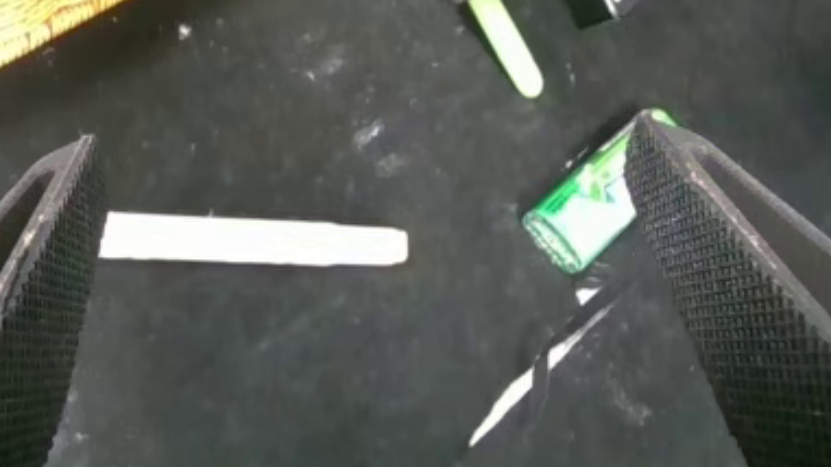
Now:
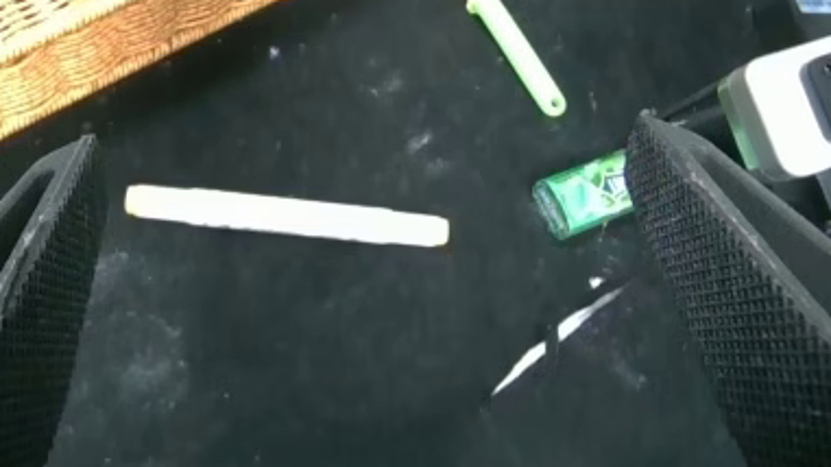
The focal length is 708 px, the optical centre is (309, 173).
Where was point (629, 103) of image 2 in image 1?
[610, 73]
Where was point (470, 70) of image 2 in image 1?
[425, 44]
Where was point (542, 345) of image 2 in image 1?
[527, 378]
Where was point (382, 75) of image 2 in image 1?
[320, 54]
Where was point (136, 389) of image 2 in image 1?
out of view
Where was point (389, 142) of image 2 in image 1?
[331, 137]
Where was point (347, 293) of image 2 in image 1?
[287, 330]
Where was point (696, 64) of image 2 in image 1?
[685, 24]
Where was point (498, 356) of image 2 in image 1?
[475, 394]
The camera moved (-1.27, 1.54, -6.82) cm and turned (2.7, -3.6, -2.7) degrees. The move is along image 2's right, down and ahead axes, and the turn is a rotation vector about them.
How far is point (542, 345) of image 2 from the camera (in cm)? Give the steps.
In image 1: (527, 378)
Lens distortion: small
With the camera's turn undone = (527, 378) rotated by (-2.7, 3.6, 2.7) degrees = (569, 431)
Parallax in y = 431 - 345 = 86 px
Pixels from centre = 431 - 173 = 258 px
Depth = (focal length * move down - pixels from centre * move ahead) / parallax = (708 * 1.54 - 258 * (-6.82)) / 86 = (1090.32 - (-1759.56)) / 86 = 2849.88 / 86 = 33.1 cm
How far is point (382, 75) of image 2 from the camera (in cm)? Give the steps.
In image 1: (320, 54)
Lens distortion: small
With the camera's turn undone = (320, 54) rotated by (-2.7, 3.6, 2.7) degrees = (369, 89)
Parallax in y = 89 - 75 = 14 px
Pixels from centre = 89 - 173 = -84 px
Depth = (focal length * move down - pixels from centre * move ahead) / parallax = (708 * 1.54 - (-84) * (-6.82)) / 14 = (1090.32 - 572.88) / 14 = 517.44 / 14 = 37.0 cm
